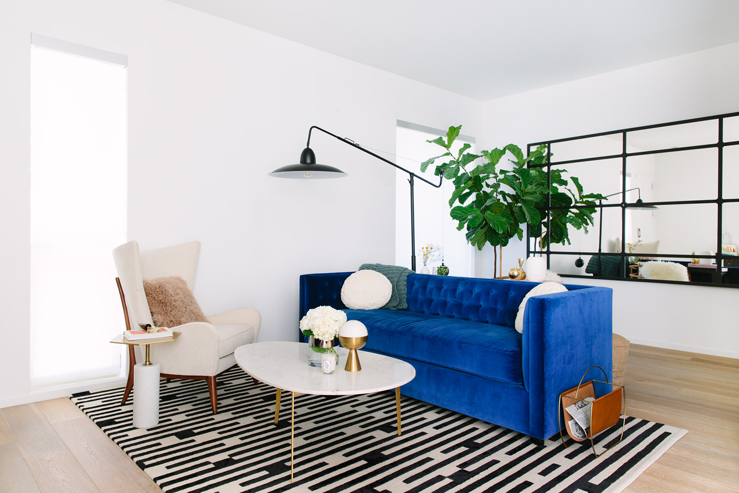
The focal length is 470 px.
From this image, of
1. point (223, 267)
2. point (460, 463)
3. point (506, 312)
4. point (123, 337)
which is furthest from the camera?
point (223, 267)

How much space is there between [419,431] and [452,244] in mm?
4061

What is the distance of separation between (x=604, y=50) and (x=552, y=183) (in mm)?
1598

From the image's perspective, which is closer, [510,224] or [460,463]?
[460,463]

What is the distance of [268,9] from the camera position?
3.86m

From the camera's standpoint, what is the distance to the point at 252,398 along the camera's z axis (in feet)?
10.6

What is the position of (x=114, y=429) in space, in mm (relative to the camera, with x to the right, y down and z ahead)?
(-1442, 1033, 2668)

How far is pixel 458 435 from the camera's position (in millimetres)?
2615

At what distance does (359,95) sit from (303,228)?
162cm

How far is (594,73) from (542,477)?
4758 millimetres

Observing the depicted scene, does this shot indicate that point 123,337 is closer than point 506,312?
Yes

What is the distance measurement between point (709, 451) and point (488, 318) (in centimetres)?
145

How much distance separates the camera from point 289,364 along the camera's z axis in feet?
8.23

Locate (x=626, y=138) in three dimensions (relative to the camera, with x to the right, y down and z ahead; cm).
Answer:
(280, -117, 515)

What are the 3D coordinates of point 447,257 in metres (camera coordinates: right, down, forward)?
(1.05, 0.15, 6.42)

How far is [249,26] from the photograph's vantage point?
13.8 feet

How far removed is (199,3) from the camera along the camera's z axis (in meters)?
3.74

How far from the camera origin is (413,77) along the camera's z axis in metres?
5.51

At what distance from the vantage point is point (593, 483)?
209 cm

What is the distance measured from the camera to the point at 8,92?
3.06 m

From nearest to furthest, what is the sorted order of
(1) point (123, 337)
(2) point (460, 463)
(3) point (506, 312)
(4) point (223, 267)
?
(2) point (460, 463) < (1) point (123, 337) < (3) point (506, 312) < (4) point (223, 267)

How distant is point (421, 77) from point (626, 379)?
378 cm

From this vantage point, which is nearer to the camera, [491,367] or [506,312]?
[491,367]
